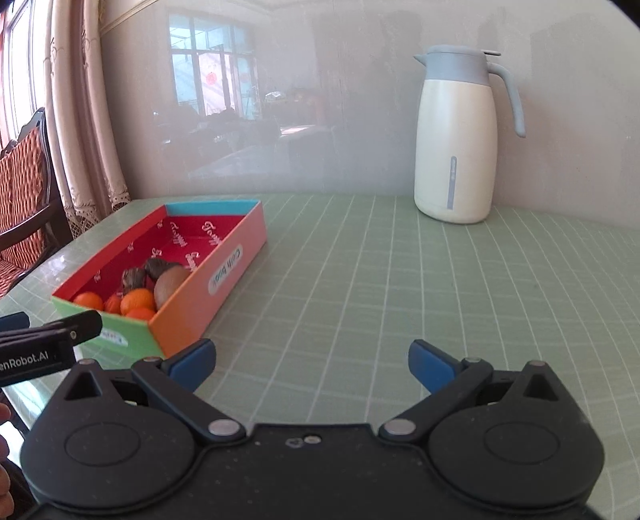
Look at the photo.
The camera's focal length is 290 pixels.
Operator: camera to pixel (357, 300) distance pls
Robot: 28.7 centimeters
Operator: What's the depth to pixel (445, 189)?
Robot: 38.4 centimeters
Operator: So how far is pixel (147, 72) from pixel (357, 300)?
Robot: 72.6 centimeters
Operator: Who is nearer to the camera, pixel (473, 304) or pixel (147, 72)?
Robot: Pixel (473, 304)
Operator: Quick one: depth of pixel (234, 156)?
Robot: 59.8 centimeters
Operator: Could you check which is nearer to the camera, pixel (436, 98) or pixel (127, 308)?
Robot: Pixel (127, 308)
